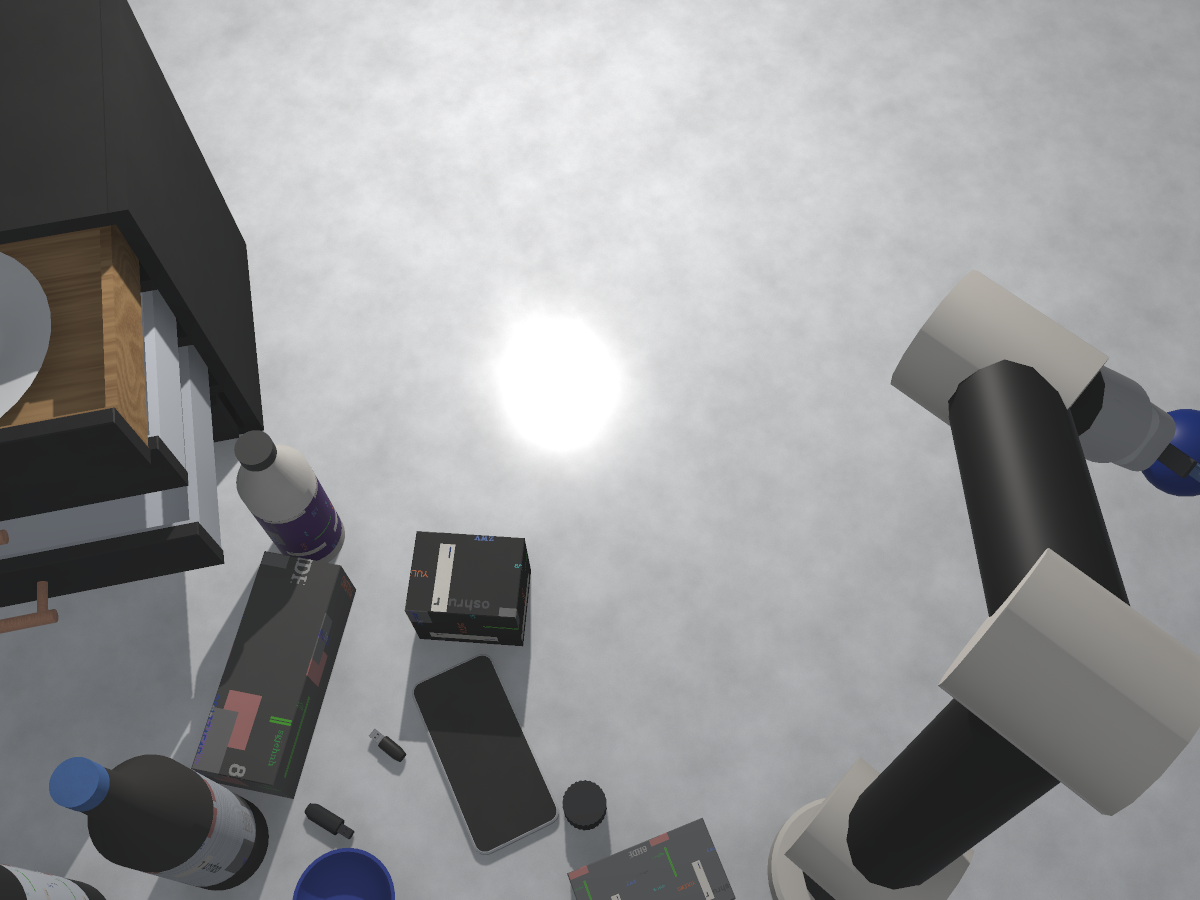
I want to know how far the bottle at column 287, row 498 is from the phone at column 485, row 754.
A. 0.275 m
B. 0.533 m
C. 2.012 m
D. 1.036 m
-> A
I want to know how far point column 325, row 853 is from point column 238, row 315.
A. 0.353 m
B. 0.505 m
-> B
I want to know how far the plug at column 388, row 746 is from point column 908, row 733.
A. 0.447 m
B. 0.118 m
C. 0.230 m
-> A
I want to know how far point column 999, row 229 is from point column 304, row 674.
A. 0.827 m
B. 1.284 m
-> A
